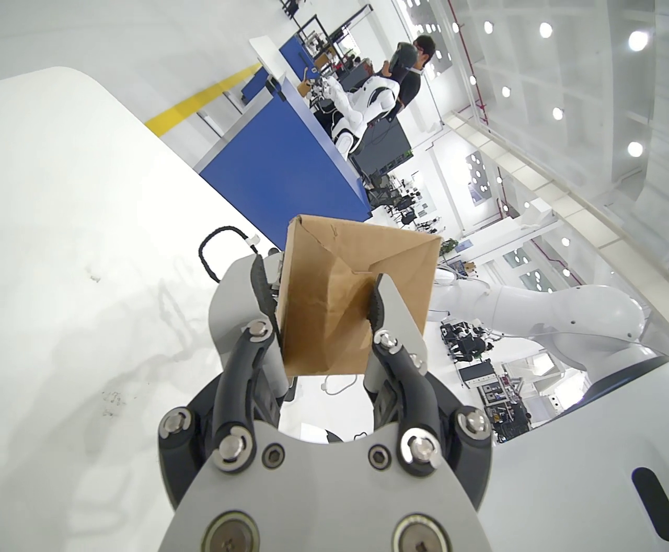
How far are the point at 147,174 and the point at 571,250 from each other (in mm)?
7018

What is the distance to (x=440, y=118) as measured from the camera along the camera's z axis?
586.8cm

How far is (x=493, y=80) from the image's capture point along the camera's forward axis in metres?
4.907

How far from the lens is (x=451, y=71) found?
17.775ft

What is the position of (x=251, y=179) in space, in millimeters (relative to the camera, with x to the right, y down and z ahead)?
(-301, -418, 998)

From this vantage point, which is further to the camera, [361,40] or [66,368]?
[361,40]

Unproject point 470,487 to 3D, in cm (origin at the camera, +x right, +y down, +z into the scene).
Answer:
(3.6, 5.1, 5.8)

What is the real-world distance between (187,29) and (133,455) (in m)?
3.491

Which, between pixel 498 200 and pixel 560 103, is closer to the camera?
pixel 560 103

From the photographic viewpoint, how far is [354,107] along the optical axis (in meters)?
1.959

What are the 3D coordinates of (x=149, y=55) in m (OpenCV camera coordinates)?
(-1.246, -1.609, 1.617)

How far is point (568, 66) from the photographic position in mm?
3324

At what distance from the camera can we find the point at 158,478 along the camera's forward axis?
0.775 feet

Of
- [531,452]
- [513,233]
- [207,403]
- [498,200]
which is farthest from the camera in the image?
[498,200]

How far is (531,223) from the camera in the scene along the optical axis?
5.077m

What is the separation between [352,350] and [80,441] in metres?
0.263

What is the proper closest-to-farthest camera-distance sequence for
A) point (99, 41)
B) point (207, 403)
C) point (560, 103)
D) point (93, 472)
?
point (207, 403) → point (93, 472) → point (99, 41) → point (560, 103)

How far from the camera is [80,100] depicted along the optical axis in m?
0.329

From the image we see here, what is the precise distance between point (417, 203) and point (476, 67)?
10.172 ft

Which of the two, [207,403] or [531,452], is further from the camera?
[531,452]

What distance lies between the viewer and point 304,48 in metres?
2.221

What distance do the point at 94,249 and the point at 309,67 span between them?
2.707 m

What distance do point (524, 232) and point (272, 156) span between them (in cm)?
626.3
